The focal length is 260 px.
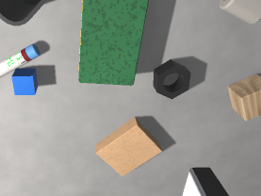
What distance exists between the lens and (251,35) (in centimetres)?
34.1

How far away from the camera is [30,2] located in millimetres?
275

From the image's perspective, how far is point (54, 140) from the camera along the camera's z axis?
0.36 meters

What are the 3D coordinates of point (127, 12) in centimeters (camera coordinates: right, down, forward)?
(-0.4, -8.4, 27.1)

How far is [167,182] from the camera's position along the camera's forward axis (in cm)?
43.8

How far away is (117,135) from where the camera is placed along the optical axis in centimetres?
36.1

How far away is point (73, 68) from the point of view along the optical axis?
320mm

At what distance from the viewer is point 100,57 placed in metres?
0.29

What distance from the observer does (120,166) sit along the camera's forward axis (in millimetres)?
378
